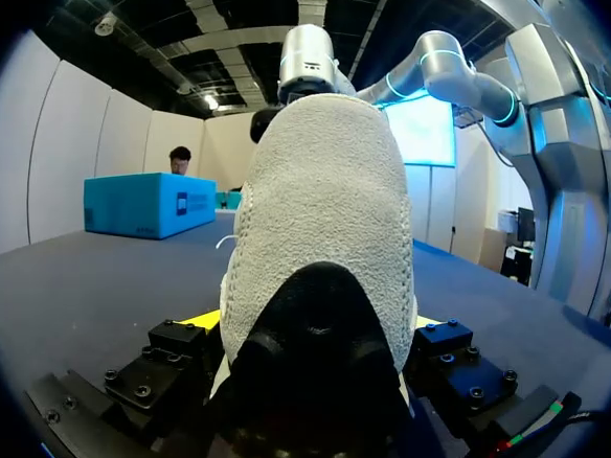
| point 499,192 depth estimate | 7 feet |
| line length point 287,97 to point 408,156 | 5 feet |
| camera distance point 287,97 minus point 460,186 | -6 feet |
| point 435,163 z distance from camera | 5 feet |
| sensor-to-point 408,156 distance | 5 feet |
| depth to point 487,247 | 7 feet |
